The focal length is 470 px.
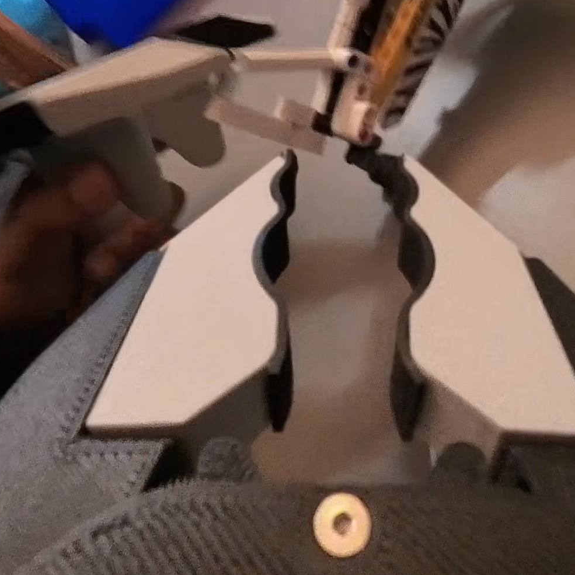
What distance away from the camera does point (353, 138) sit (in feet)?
0.51

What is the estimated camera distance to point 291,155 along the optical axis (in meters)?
0.13

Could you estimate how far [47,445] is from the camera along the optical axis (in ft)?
0.23

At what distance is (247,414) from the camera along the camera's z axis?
76mm

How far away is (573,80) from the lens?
0.16 metres

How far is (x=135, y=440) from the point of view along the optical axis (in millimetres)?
70

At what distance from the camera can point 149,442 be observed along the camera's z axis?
69 millimetres

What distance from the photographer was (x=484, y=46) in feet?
0.63
